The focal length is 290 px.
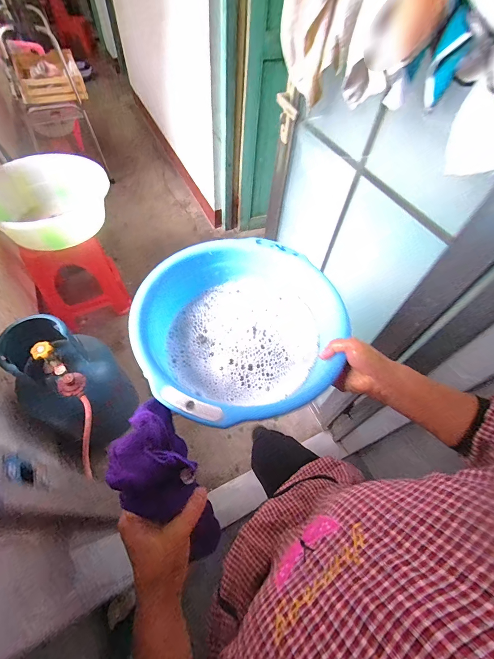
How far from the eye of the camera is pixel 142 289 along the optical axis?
46.1 cm

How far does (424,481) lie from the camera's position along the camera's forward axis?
0.762ft

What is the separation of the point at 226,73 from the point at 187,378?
1297mm

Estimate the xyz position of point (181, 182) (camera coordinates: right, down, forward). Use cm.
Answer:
(-47.2, -106.5, 213.3)

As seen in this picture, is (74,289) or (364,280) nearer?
(364,280)

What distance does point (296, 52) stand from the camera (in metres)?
0.572

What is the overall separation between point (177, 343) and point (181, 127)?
1.951m

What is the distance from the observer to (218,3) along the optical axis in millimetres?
1002

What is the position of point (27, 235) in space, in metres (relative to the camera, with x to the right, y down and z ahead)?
(-0.869, -0.372, 1.168)

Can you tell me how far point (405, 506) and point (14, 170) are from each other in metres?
1.653

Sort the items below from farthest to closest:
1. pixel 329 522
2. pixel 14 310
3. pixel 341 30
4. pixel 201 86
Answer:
pixel 201 86, pixel 14 310, pixel 341 30, pixel 329 522

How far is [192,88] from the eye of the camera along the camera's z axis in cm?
169.0

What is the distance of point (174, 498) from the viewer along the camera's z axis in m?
0.307

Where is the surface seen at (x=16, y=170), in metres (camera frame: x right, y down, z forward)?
(-0.945, -0.650, 1.206)

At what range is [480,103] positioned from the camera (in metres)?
0.335

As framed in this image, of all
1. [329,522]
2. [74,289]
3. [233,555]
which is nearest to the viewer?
[329,522]

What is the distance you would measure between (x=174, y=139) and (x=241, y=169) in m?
0.770

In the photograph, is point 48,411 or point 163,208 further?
point 163,208

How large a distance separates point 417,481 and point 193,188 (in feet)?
7.223

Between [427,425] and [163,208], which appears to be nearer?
[427,425]

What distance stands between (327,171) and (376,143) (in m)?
0.193

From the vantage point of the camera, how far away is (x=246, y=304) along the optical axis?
0.559 m

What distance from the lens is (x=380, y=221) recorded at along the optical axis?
2.153 feet
